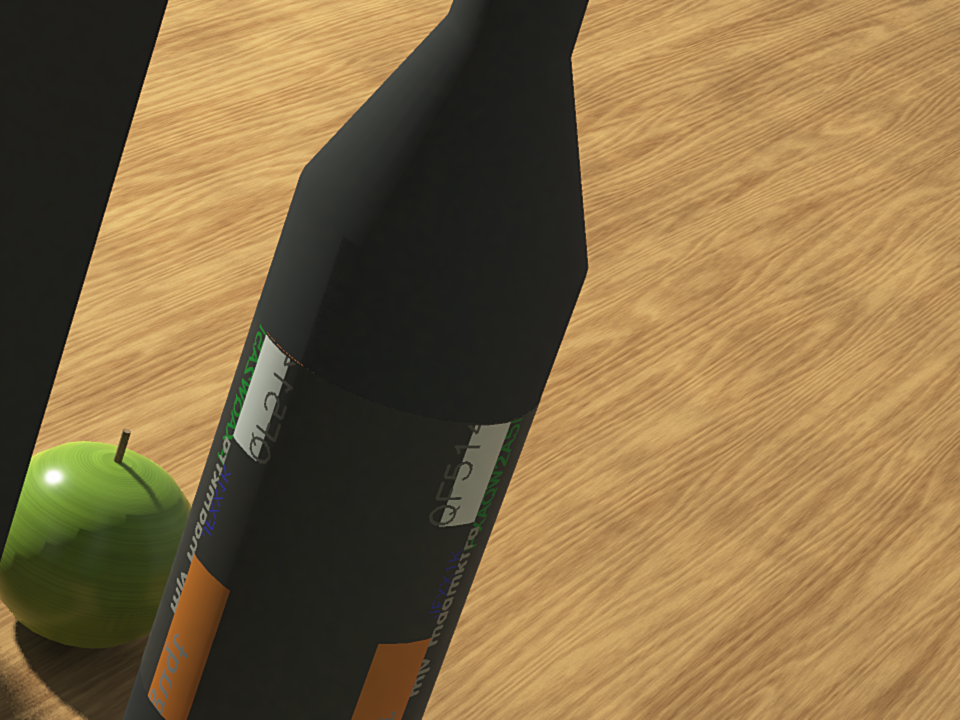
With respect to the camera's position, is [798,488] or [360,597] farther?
[798,488]

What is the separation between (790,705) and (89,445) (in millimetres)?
259

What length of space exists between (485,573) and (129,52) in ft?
1.623

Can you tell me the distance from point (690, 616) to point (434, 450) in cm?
30.2

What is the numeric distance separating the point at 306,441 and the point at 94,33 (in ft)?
0.764

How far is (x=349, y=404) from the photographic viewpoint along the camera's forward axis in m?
0.759

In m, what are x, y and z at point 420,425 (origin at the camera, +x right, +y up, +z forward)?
(-0.015, -0.016, 0.760)

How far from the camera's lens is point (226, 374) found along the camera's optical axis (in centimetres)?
109.9

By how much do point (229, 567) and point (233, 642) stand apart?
0.020 meters

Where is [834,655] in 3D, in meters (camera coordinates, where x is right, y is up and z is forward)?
(0.120, -0.100, 1.056)

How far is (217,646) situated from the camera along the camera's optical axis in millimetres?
794

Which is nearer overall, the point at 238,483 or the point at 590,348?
the point at 238,483

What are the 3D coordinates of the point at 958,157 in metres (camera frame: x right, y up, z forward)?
(0.247, 0.104, 1.605)

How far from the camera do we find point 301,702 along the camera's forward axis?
0.792 meters

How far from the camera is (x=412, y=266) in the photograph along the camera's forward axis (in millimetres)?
744

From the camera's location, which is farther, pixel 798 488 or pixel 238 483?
pixel 798 488

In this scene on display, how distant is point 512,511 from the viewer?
1075mm

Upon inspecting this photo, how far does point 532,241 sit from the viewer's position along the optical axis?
752mm

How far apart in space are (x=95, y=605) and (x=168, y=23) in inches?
22.47

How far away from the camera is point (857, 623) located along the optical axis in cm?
108.4

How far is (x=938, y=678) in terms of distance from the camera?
106.6cm

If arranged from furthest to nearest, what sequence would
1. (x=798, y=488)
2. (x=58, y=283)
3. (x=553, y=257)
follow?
(x=798, y=488), (x=553, y=257), (x=58, y=283)

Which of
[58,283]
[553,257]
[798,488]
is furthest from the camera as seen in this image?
[798,488]
